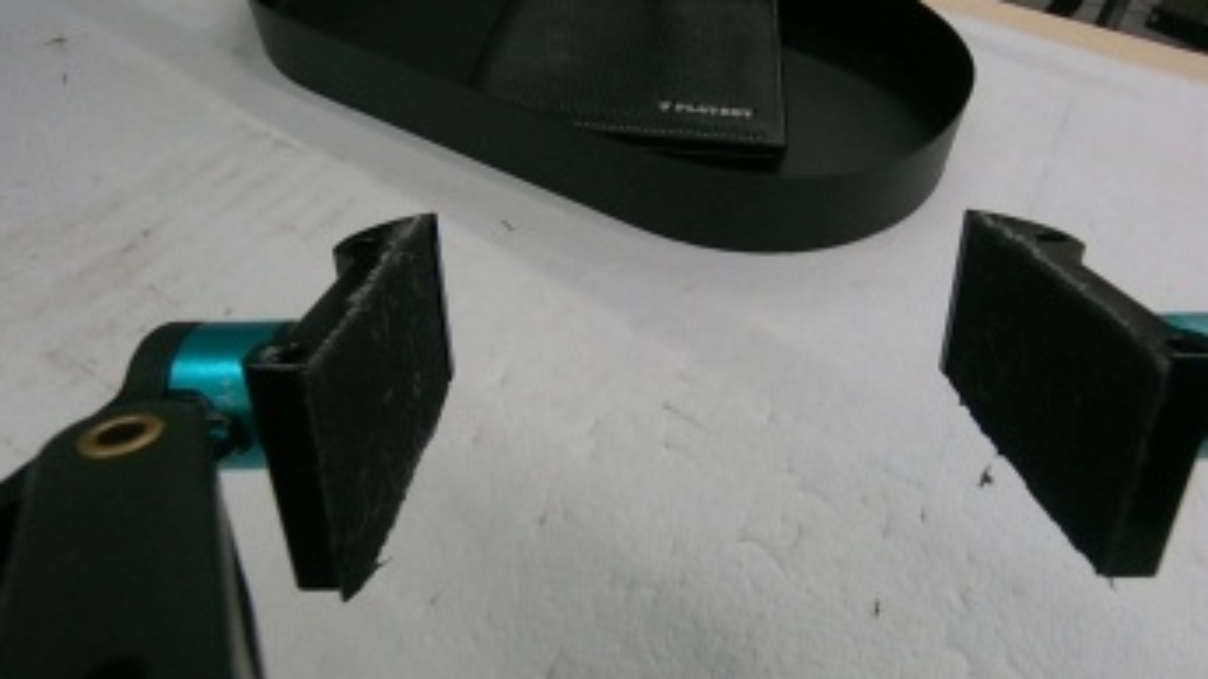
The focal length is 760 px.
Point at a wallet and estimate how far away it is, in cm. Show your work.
Pixel: (639, 71)
Opposite edges: (488, 42), (780, 76)
Size in pixels = √((780 - 488)² + (76 - 42)²) = 294 px
Physical size ≈ 10.9 cm
Distance = focal length · physical size / size in pixels = 760 · 10.9 / 294 = 28.2 cm
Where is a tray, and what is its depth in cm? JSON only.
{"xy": [877, 183], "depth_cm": 22.3}
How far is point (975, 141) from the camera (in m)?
0.280
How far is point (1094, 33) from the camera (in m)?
0.374
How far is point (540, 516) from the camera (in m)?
0.172
